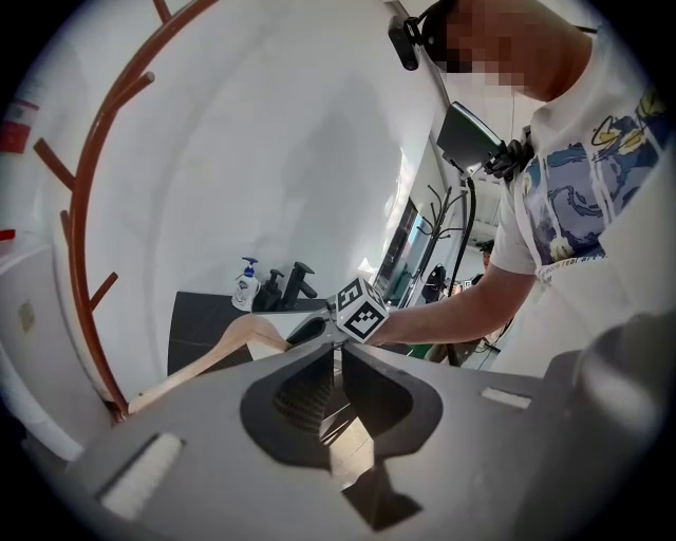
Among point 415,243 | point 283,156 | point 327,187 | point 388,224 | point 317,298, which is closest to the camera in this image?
point 283,156

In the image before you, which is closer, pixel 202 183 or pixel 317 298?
pixel 202 183

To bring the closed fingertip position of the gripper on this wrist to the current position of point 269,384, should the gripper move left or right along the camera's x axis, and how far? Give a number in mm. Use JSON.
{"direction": "left", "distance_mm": 37}

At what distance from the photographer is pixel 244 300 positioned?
0.449 m

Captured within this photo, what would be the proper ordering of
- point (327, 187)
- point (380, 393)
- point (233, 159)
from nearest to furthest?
point (380, 393), point (233, 159), point (327, 187)

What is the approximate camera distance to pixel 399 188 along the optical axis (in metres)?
0.930

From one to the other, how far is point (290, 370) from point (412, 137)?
1.290 meters

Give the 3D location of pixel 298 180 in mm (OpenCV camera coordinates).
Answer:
(-143, -310, 509)

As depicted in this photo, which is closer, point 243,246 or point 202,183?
point 202,183

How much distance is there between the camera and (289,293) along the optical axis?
605 millimetres

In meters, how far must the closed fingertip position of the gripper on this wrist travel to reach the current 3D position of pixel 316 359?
0.034

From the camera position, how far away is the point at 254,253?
0.509m

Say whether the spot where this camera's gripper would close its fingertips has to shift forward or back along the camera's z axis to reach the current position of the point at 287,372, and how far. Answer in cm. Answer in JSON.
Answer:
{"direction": "back", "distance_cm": 4.5}

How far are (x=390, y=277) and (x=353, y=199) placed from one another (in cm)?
142.3

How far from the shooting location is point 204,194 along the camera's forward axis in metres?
0.344

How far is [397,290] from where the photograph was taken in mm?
2229

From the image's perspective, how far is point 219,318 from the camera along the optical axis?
0.376m

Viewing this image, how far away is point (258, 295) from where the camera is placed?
1.697 ft

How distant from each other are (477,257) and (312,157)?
177.92 inches

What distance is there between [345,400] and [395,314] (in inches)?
9.08

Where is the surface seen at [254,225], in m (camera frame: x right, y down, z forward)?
(-0.278, -0.140, 0.474)

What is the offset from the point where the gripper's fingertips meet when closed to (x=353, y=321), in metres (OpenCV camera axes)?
(0.014, 0.028, 0.127)

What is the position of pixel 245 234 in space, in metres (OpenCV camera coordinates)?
(-0.302, -0.111, 0.466)

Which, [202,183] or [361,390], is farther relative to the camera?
[202,183]

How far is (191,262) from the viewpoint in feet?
1.251

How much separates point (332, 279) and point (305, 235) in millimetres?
298

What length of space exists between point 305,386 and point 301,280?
54.8 cm
